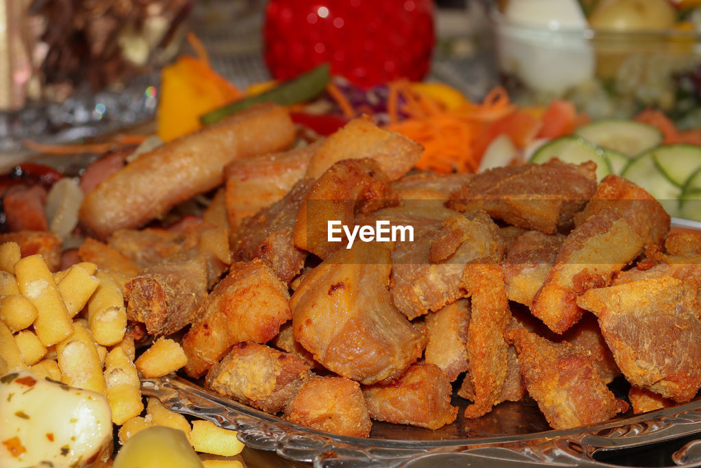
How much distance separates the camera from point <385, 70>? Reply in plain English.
The camera is separated from point <385, 70> by 75 cm.

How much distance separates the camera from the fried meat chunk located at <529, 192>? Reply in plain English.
The camera is separated from the fried meat chunk located at <529, 192> by 45 cm.

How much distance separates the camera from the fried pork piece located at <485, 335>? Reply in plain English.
The camera is separated from the fried pork piece located at <485, 335> by 41 cm.

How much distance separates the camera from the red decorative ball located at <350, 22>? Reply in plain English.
The camera is separated from the red decorative ball located at <350, 22> by 74 cm.

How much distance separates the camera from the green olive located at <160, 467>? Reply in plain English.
The camera is separated from the green olive located at <160, 467> by 35 cm.

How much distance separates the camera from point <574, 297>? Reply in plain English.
The camera is separated from point <574, 297> by 41 cm.

